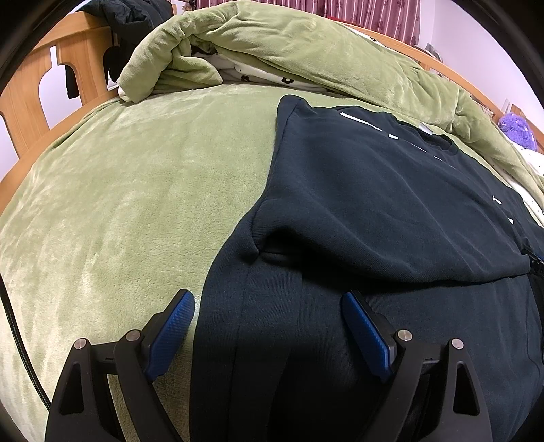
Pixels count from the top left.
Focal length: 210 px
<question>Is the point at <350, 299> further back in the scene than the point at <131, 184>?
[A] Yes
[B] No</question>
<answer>[B]</answer>
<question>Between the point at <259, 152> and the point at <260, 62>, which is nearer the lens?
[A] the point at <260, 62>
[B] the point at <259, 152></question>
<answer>[B]</answer>
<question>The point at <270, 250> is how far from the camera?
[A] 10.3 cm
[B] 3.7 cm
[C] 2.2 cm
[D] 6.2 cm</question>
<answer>[A]</answer>
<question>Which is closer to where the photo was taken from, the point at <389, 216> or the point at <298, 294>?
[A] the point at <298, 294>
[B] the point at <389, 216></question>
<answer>[A]</answer>
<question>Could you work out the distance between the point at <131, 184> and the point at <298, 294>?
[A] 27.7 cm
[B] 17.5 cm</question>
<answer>[B]</answer>
